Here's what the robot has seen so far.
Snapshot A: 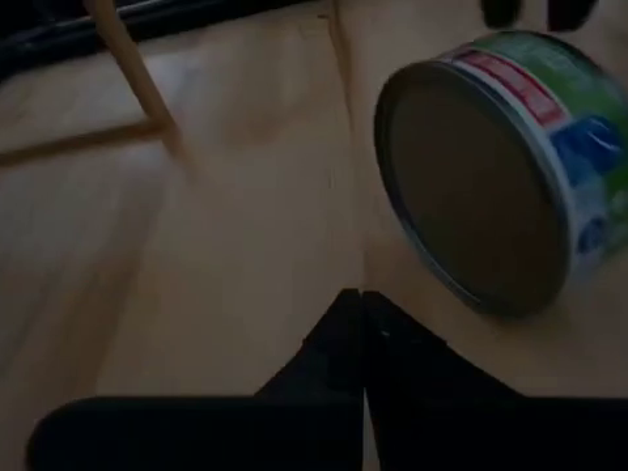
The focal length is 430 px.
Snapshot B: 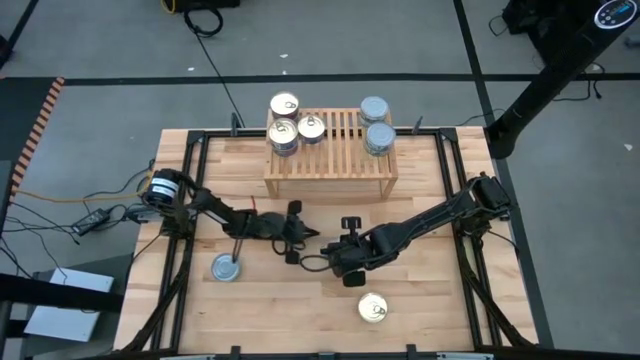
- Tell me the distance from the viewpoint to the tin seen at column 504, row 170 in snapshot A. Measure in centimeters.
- 10.7 cm
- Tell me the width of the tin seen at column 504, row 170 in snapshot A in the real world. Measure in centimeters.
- 7.6 cm
